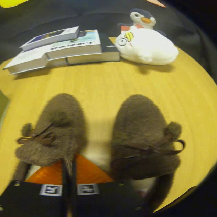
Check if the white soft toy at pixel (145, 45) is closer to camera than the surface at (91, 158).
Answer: No
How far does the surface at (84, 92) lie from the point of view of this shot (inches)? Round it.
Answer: 10
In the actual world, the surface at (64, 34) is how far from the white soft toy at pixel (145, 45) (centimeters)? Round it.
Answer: 26
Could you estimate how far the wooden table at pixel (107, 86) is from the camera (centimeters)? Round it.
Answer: 26
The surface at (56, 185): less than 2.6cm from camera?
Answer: No
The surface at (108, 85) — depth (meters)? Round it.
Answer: 0.26
